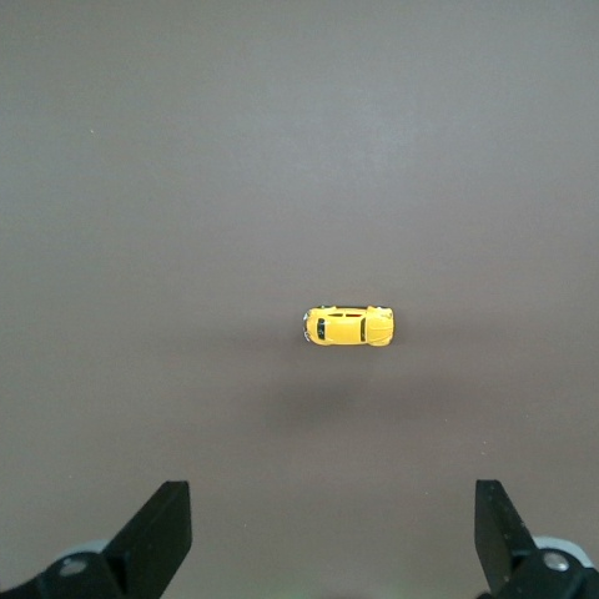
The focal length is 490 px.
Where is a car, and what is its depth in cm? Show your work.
Pixel: (350, 326)
Endpoints: (305, 326), (394, 326)
Apparent size = 394 − 305 = 89 px
Actual size ≈ 10.8 cm
Depth = focal length × actual size ÷ apparent size = 490 × 10.8 ÷ 89 = 59.5 cm
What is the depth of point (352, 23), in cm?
54.0
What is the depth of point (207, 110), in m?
0.56
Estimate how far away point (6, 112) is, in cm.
55.5
